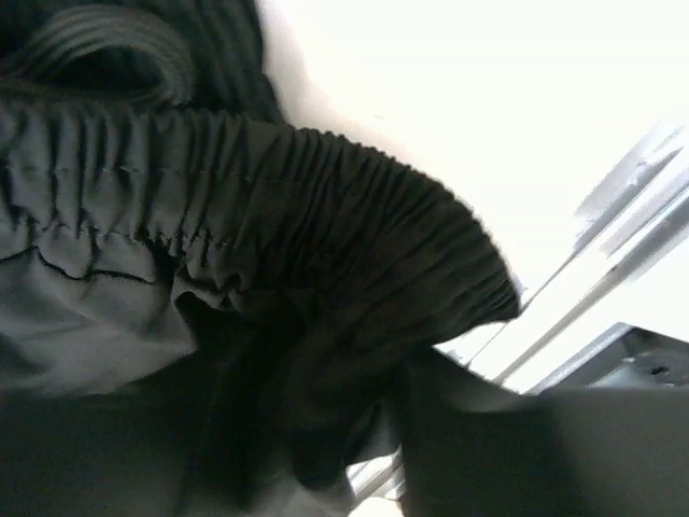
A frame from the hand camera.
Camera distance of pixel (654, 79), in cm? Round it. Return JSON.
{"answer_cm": 9}

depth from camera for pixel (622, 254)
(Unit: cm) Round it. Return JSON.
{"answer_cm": 14}

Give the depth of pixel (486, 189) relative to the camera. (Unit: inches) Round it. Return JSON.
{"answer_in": 4}

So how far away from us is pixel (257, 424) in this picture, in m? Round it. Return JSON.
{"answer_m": 0.11}

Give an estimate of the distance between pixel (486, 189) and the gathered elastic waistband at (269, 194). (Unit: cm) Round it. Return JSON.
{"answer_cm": 6}

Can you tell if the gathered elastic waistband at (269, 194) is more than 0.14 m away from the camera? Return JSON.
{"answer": false}

